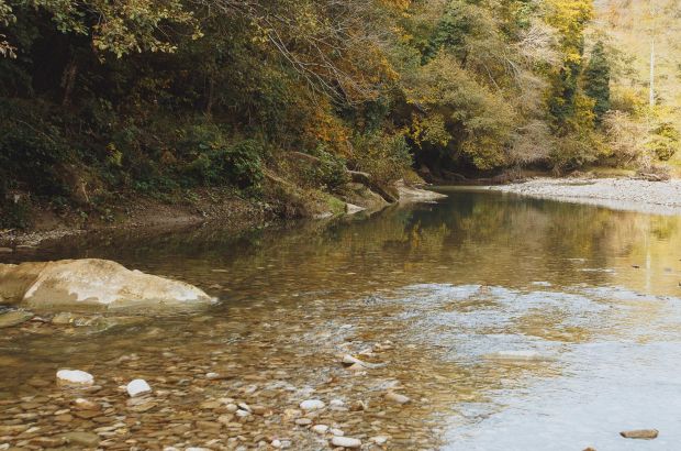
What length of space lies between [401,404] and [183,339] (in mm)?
2149

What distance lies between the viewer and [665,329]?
220 inches

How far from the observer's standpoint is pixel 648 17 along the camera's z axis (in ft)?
212

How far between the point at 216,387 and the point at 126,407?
1.97 feet

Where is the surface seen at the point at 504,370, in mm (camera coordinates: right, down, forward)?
(1207, 1061, 4465)

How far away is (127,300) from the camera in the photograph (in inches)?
240

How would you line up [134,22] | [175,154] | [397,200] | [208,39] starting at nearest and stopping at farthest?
[134,22]
[208,39]
[175,154]
[397,200]

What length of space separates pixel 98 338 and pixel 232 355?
122cm

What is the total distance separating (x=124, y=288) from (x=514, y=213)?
16.9m

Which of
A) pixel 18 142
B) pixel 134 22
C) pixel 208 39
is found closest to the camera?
pixel 134 22

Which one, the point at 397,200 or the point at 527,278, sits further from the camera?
the point at 397,200

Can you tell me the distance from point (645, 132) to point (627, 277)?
48.2 m

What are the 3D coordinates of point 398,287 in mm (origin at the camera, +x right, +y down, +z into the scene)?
(721, 776, 7594)

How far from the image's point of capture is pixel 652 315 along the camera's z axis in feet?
20.2

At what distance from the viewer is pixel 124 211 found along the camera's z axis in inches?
518

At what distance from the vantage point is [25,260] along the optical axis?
845cm

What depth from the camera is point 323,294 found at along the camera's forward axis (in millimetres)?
7113

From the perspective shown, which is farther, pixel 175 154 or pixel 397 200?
pixel 397 200

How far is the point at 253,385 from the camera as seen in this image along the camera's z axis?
13.3 ft

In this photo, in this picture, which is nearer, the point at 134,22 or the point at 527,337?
the point at 527,337

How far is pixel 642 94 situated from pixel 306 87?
51774 mm

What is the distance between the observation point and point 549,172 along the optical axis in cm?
5197

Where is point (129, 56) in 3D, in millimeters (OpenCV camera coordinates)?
(-5059, -4034, 14539)
